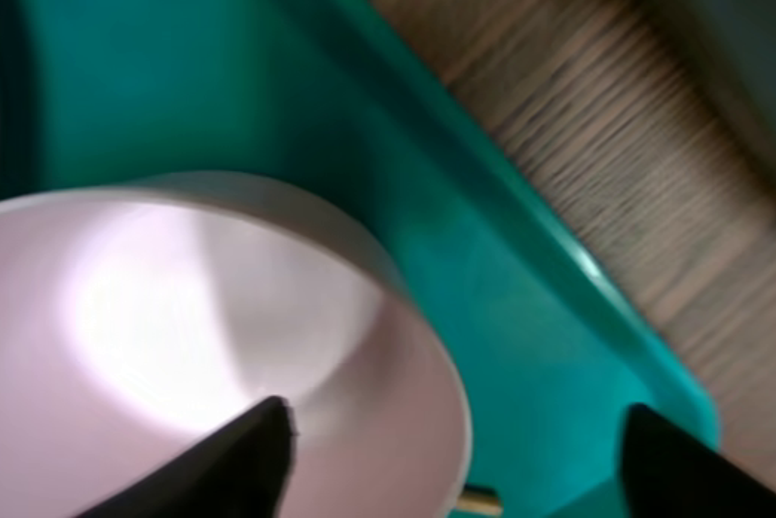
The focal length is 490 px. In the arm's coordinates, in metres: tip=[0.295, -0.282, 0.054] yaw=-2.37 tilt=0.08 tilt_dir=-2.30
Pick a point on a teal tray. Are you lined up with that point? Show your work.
Teal tray: pixel (256, 78)
Spot straight below the gripper: (439, 280)
Offset right in the picture ≈ -0.044 m
Offset up in the picture ≈ 0.058 m
Picture right, in the arm's axes = (cos(yaw), sin(yaw)) = (cos(-2.37), sin(-2.37)) = (-0.717, -0.697)
Picture up, in the arm's axes = (-sin(yaw), cos(yaw)) = (0.697, -0.717)
Move = offset right · picture right + offset up · picture up = -0.044 · (-0.717, -0.697) + 0.058 · (0.697, -0.717) = (0.072, -0.011) m
New position = tip + move = (0.295, -0.282) + (0.072, -0.011) = (0.367, -0.293) m
Length of the move = √(0.072² + (-0.011)²) = 0.073 m
Lined up (within 0.02 m)? 0.073 ≥ 0.02, so no
